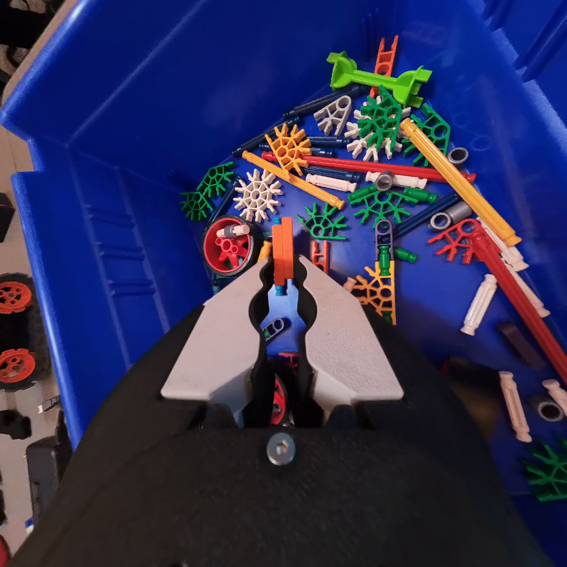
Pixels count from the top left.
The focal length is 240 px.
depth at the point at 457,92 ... 11.5 centimeters.
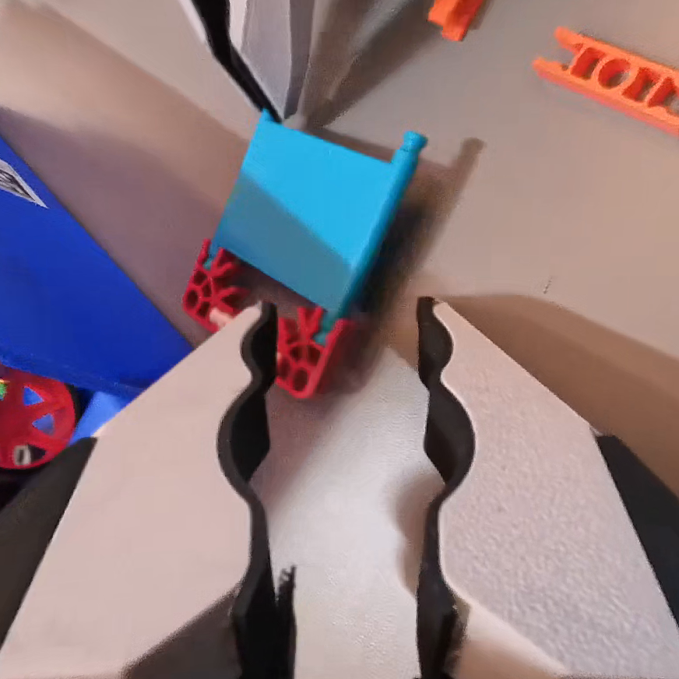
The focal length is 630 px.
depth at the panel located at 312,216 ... 16.6 centimeters.
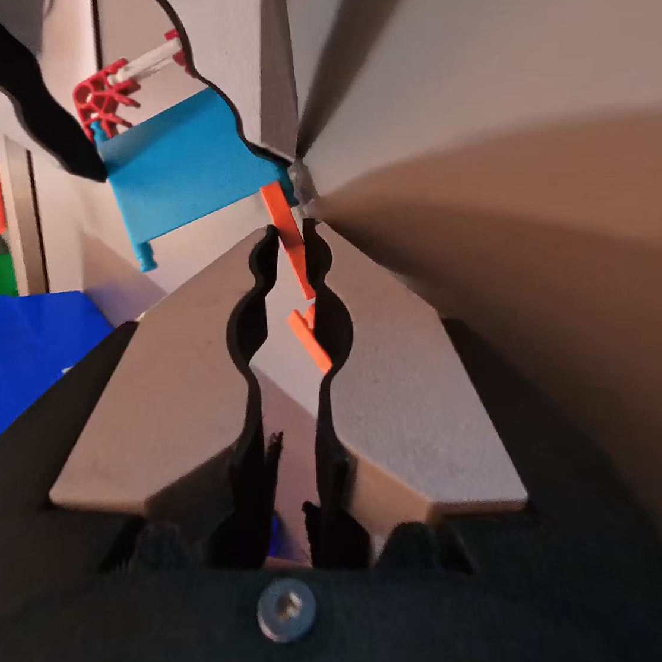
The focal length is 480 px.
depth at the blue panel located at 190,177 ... 14.8 centimeters.
